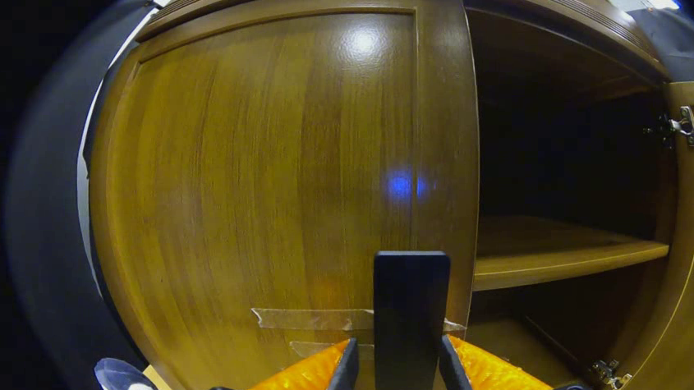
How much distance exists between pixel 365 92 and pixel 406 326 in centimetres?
13.5

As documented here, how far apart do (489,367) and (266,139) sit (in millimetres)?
165

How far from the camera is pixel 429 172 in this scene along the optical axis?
13.0 cm

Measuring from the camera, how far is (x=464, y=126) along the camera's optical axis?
0.125 metres

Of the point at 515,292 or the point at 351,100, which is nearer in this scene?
the point at 351,100

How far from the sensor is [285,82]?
13.1cm

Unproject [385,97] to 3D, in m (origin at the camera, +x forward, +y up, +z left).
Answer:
(0.128, 0.059, -0.018)

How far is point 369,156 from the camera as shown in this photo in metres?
0.132

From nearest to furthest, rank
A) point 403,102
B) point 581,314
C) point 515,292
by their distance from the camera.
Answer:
point 403,102, point 581,314, point 515,292

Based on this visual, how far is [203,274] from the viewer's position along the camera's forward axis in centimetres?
14.6

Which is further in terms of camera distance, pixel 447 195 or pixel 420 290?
pixel 447 195

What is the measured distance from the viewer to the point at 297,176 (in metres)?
0.136

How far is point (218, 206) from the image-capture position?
141mm

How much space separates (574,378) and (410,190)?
42.9 cm

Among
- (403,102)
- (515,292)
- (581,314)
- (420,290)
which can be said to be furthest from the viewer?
(515,292)

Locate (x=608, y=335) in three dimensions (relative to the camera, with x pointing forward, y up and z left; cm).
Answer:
(16.4, -20.8, -34.2)

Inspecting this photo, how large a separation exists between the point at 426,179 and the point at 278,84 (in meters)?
0.100

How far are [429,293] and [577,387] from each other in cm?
8.2

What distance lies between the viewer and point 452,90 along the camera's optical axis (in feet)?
0.408

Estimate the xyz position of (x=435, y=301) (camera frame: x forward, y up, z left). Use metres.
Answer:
(0.106, -0.056, -0.040)

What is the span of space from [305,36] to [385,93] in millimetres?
65

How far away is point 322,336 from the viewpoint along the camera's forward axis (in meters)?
0.141
